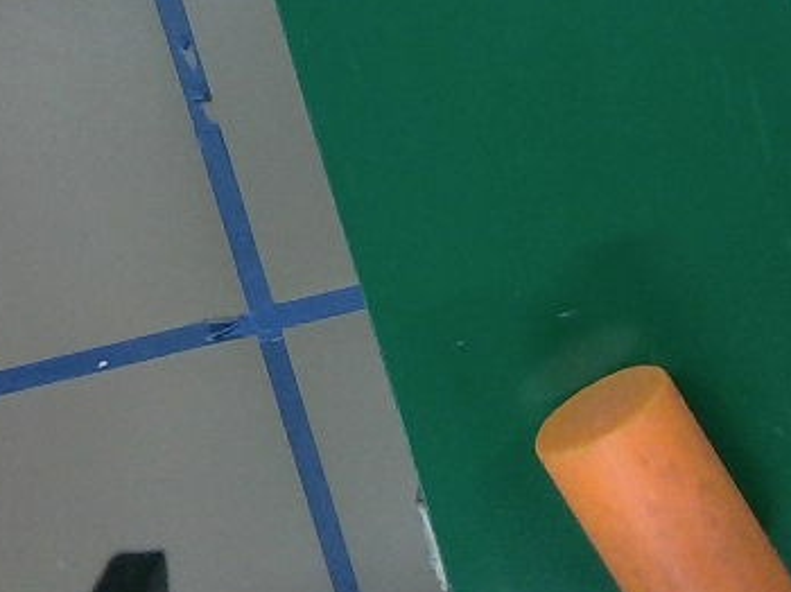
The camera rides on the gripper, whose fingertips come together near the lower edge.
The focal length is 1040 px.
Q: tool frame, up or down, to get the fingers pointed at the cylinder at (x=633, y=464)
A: Down.
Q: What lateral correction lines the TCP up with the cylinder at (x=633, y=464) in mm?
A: 53 mm right.
